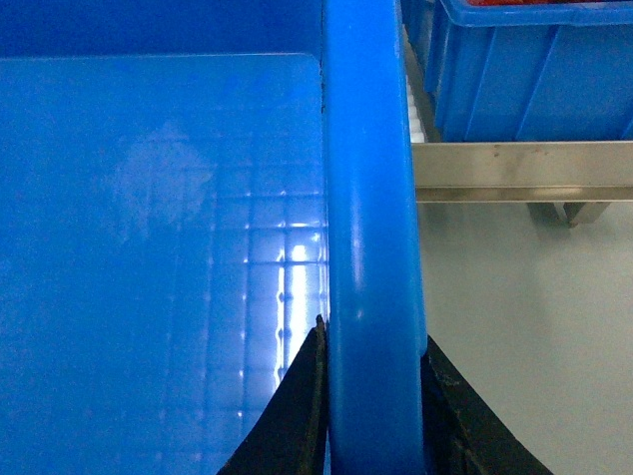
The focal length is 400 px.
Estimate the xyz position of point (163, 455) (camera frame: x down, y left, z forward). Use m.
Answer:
(0.114, 0.080, 0.206)

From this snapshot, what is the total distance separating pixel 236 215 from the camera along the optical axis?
245 mm

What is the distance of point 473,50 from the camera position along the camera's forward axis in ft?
1.431

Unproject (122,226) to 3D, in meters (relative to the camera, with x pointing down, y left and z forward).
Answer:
(-0.007, 0.117, 0.242)

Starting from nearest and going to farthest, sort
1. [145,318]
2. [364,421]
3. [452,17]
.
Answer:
1. [364,421]
2. [145,318]
3. [452,17]

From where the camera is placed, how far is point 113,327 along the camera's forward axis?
0.738 feet

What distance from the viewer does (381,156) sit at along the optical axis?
7.8 cm

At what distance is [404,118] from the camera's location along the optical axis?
0.081 m

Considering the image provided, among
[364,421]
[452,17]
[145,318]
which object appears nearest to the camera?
[364,421]

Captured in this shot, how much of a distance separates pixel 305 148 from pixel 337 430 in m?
0.216

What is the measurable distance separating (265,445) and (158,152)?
0.751ft

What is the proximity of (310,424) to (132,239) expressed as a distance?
0.208m

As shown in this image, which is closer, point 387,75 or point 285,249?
point 387,75

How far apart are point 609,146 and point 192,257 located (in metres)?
0.523

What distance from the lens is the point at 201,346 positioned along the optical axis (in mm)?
222

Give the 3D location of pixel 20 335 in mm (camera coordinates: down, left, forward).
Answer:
(57, 171, 231)

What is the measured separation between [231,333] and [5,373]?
13.0cm

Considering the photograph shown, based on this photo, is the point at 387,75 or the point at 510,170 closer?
the point at 387,75

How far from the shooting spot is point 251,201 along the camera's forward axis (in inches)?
9.72

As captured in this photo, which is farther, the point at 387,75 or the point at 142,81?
the point at 142,81

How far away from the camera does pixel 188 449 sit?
0.207 metres

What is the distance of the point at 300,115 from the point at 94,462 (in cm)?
23.5

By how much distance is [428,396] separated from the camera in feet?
0.241
